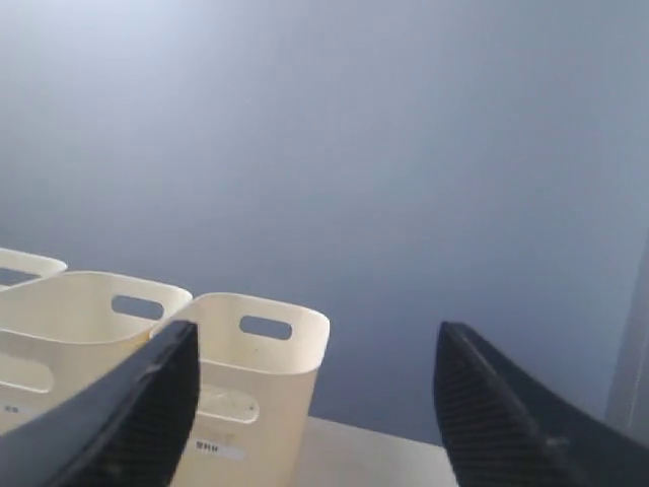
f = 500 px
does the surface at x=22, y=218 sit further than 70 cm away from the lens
Yep

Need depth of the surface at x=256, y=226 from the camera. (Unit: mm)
1019 mm

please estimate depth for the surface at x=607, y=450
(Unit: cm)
6.9 cm

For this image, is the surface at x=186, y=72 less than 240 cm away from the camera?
Yep

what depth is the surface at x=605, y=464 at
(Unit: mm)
65 mm

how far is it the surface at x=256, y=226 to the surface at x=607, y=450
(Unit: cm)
96.7 cm

